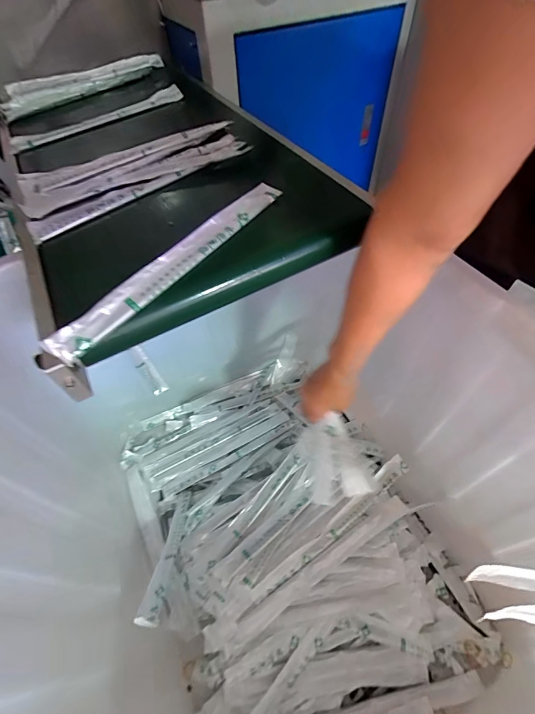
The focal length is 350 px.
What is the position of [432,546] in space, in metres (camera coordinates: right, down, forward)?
(0.272, 0.313, 0.574)

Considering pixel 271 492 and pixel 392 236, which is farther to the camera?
pixel 271 492

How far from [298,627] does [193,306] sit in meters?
0.44

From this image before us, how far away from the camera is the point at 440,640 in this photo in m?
0.50

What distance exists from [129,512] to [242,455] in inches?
8.23

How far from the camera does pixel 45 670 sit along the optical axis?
0.27 metres

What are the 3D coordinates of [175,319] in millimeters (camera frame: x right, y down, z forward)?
(-87, -35, 327)

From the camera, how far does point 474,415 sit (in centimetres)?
43.6

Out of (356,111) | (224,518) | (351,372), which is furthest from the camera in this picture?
(356,111)

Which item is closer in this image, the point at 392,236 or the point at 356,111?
the point at 392,236

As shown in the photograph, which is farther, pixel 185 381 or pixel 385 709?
pixel 185 381

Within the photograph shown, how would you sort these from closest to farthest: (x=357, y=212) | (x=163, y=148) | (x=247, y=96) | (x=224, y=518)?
1. (x=357, y=212)
2. (x=163, y=148)
3. (x=224, y=518)
4. (x=247, y=96)

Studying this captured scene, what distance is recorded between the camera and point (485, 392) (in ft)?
1.34

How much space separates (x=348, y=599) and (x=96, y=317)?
1.552 feet

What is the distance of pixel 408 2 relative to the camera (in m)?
0.66

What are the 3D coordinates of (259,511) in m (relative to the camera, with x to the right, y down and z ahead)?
(-0.012, 0.234, 0.529)

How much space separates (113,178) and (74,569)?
0.45 meters

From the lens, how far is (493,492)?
45.0 cm

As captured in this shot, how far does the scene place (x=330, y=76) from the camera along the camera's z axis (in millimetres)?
686

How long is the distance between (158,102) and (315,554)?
0.74 meters

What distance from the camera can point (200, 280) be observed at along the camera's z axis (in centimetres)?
32.6

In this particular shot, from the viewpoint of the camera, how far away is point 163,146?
0.46 metres

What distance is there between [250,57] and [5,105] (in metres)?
0.44
